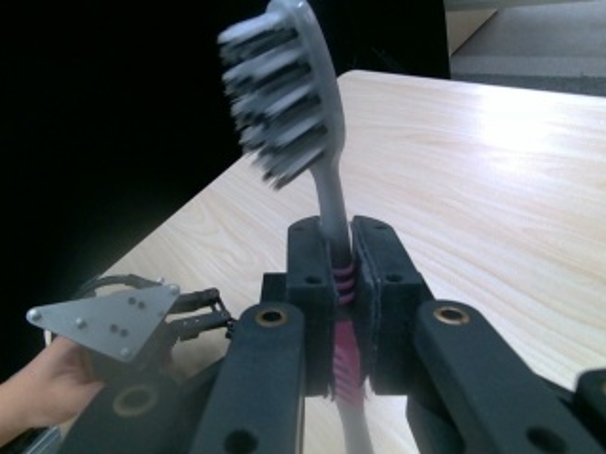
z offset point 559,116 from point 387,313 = 0.331 m
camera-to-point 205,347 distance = 0.404 m
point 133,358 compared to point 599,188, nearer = point 133,358
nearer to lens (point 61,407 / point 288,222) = point 61,407
